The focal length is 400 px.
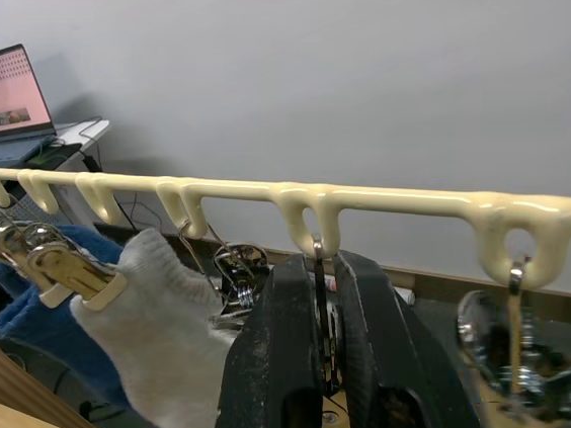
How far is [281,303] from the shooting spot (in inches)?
2.86

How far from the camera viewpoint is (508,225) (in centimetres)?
8.3

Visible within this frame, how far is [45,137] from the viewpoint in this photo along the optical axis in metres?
1.03

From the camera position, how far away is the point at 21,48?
968 millimetres

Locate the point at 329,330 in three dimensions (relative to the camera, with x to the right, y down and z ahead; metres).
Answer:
(0.009, 0.024, 0.082)

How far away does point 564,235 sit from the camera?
7.9cm

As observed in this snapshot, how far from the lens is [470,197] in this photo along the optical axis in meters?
0.08

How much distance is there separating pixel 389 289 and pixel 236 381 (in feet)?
0.11

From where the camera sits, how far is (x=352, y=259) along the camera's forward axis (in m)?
0.09

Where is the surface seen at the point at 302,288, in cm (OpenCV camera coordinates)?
(0.3, 1.5, 7.7)

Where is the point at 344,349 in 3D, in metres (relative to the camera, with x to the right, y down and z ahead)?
(0.011, 0.026, 0.076)

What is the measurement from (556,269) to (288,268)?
58mm

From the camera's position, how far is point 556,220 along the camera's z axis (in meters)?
0.08

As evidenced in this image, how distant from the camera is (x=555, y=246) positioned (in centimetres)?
8.1
